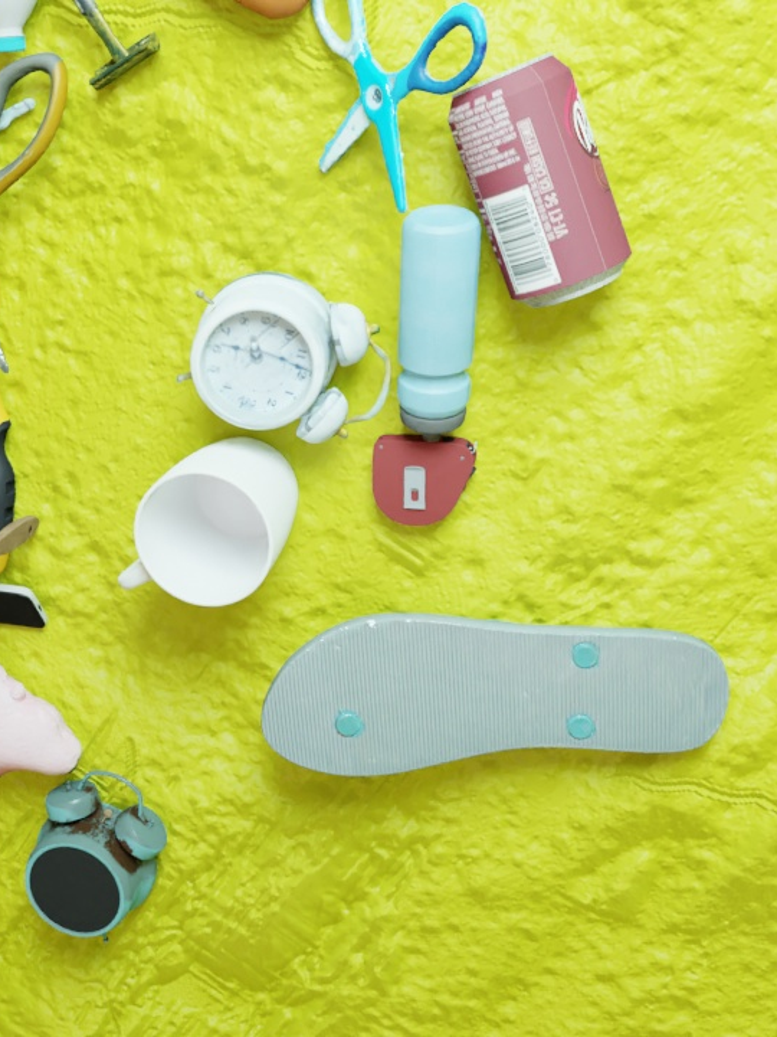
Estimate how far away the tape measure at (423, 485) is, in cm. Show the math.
Edge pixels: (371, 471), (474, 471)
Physical span across the line of sight ≈ 5.9 cm
Span in the image = 474 - 371 = 103 px
Focal length ≈ 1320 px
Distance = focal length * physical span / span in the image = 1320 * 5.9 / 103 = 75.6 cm
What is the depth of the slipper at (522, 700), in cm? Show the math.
Edge pixels: (265, 695), (728, 695)
Physical span across the line of sight ≈ 27.5 cm
Span in the image = 728 - 265 = 463 px
Distance = focal length * physical span / span in the image = 1320 * 27.5 / 463 = 78.4 cm
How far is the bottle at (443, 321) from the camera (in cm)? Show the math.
Edge pixels: (443, 204), (431, 438)
Physical span across the line of sight ≈ 12.6 cm
Span in the image = sqrt((443 - 431)^2 + (438 - 204)^2) = 234 px
Distance = focal length * physical span / span in the image = 1320 * 12.6 / 234 = 71.1 cm
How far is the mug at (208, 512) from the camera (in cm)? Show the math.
Edge pixels: (133, 521), (294, 521)
Physical span across the line of sight ≈ 9.4 cm
Span in the image = 294 - 133 = 161 px
Distance = focal length * physical span / span in the image = 1320 * 9.4 / 161 = 77.1 cm
